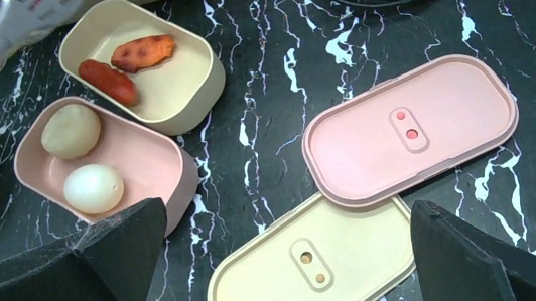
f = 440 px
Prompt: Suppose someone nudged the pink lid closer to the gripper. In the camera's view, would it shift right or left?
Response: left

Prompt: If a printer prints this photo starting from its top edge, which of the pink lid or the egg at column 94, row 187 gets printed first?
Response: the pink lid

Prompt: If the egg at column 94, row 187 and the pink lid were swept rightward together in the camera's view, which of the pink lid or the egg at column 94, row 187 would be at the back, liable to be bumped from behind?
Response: the egg

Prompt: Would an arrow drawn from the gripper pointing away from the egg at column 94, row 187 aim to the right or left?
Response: right

